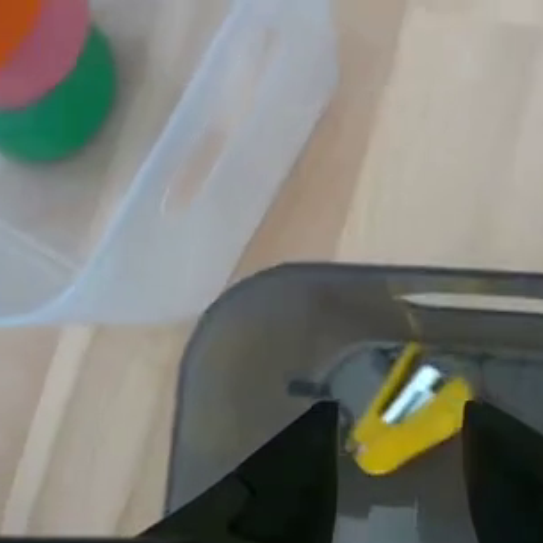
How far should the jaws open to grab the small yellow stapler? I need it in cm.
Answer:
about 2.4 centimetres
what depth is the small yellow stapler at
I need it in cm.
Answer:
about 17.4 centimetres
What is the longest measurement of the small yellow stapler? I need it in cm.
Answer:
about 3.7 centimetres
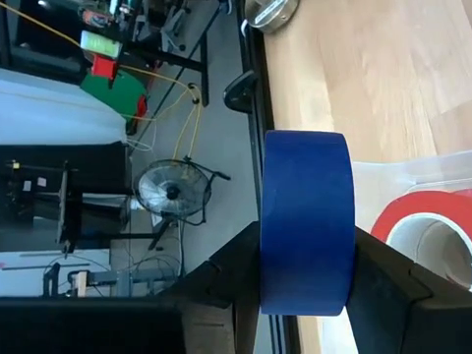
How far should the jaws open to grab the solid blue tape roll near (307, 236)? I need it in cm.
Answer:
about 2.4 centimetres
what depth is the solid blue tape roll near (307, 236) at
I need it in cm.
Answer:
about 8.3 centimetres
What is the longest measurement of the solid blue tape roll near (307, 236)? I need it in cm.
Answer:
about 5.5 centimetres
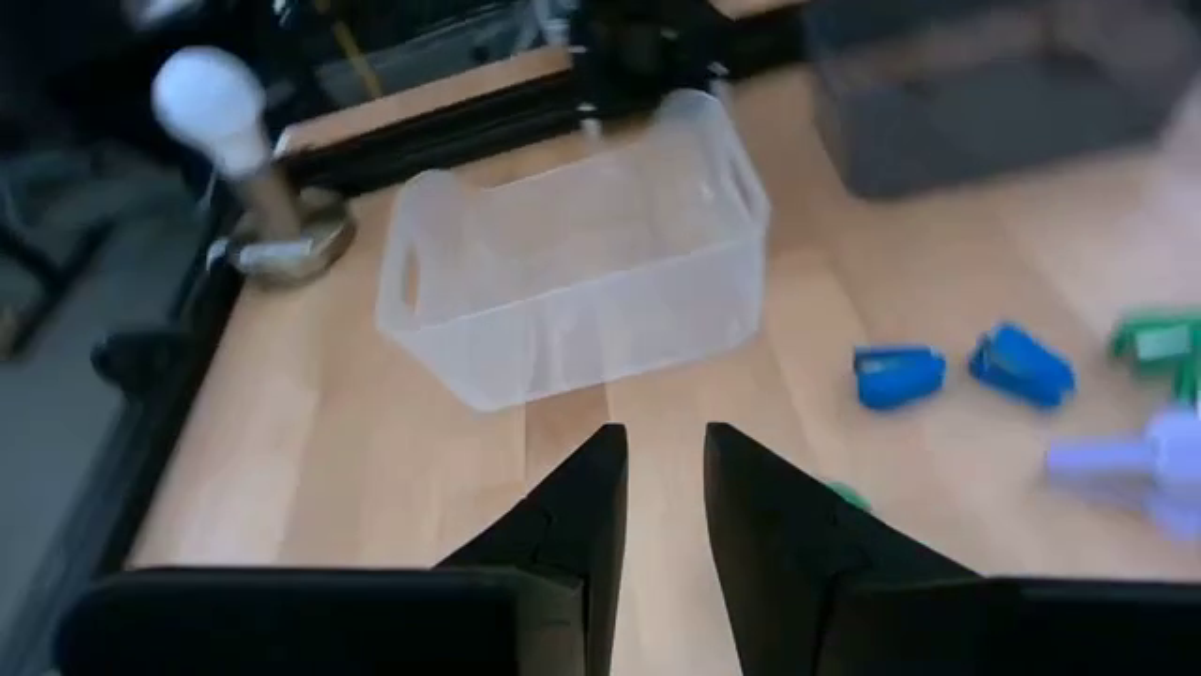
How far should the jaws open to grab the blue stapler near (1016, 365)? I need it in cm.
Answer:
about 2.5 centimetres
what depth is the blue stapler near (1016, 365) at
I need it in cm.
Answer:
about 26.2 centimetres
